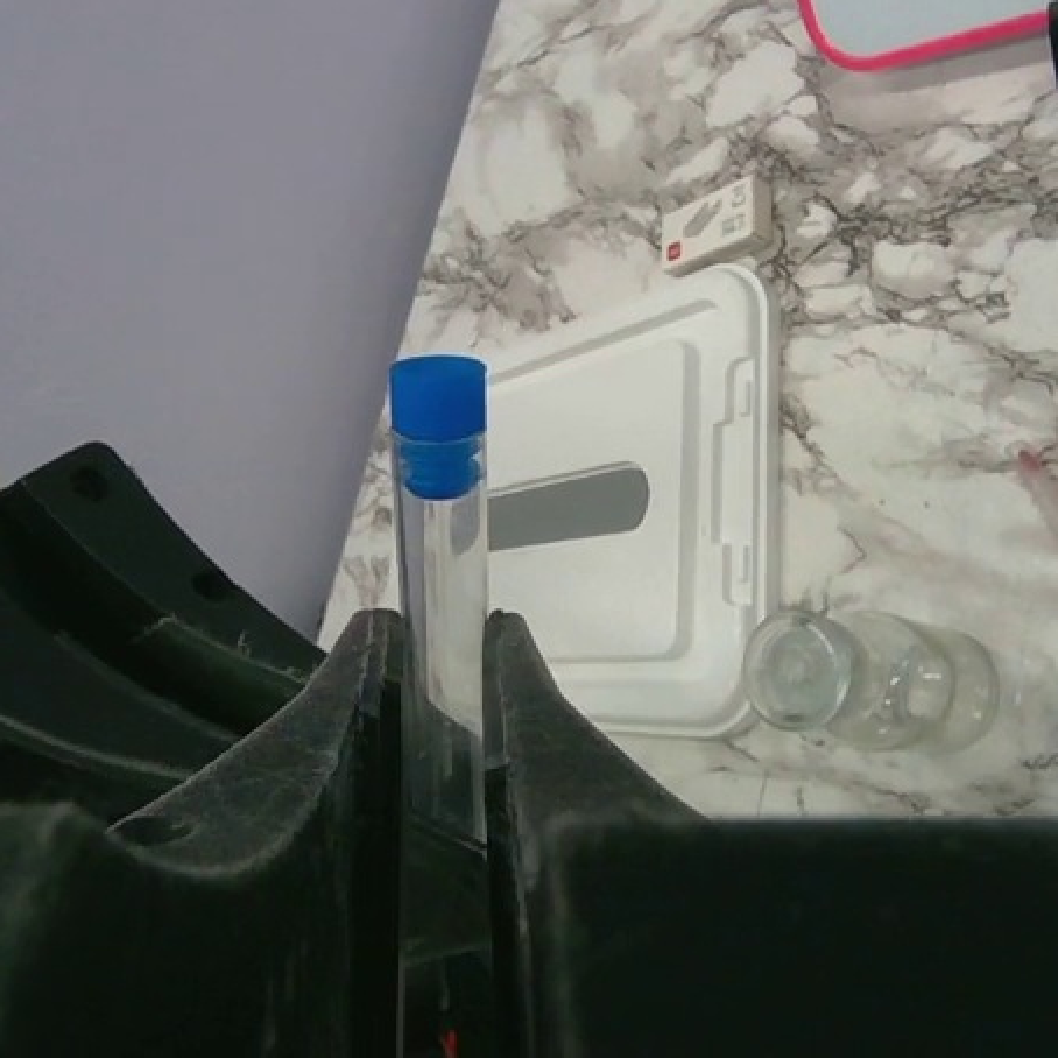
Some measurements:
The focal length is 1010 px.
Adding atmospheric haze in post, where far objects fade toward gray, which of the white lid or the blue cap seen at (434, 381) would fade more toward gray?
the white lid
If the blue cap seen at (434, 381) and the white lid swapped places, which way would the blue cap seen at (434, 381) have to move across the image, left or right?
right
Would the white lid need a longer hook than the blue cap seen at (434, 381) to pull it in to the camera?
yes
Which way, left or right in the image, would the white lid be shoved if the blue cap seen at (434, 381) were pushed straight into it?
right
